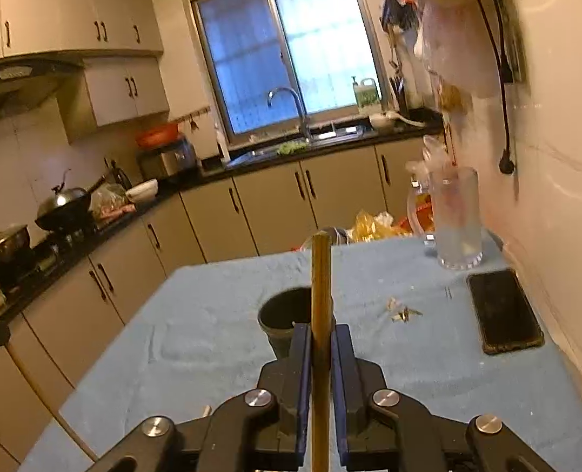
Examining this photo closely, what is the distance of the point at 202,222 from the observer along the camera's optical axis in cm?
182.6

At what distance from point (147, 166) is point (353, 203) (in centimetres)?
114.9

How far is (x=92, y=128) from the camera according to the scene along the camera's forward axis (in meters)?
1.51

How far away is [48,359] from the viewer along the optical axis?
858mm

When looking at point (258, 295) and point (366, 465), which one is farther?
point (258, 295)

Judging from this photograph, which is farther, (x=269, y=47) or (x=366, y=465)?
(x=269, y=47)

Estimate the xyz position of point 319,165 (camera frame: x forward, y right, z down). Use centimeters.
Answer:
(154.0, 13.2, -33.3)

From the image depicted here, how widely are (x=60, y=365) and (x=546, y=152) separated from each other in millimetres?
1471

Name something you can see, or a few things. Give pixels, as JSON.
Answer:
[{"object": "light chopstick", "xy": [321, 276]}]

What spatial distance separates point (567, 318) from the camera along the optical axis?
16.18 inches

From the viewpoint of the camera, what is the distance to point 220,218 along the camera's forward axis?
1788mm

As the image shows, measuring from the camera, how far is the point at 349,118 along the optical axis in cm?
194.9

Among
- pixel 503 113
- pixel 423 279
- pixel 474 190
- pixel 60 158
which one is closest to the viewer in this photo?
pixel 474 190

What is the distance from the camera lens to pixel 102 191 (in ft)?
5.07

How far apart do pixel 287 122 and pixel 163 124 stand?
35.72 inches

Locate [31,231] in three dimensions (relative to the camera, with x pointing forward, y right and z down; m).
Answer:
(1.318, -1.337, -0.038)

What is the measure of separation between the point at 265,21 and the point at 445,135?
1.46 m

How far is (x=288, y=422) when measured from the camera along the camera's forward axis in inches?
2.79
